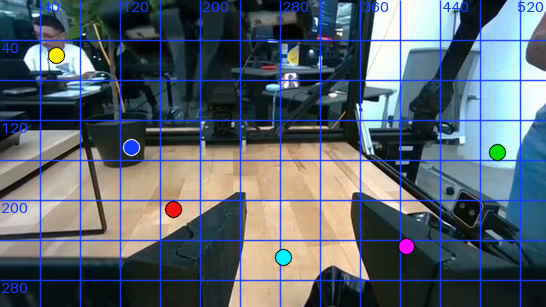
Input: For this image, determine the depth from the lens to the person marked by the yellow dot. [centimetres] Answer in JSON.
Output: {"answer_cm": 222.1}
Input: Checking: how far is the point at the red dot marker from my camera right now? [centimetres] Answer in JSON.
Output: {"answer_cm": 44.4}
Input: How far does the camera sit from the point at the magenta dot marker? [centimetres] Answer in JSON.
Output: {"answer_cm": 6.9}
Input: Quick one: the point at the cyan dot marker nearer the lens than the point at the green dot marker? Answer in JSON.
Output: {"answer": true}
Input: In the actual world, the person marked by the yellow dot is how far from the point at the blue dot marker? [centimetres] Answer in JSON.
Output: {"answer_cm": 234.2}
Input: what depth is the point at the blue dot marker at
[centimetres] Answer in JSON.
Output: {"answer_cm": 59.1}
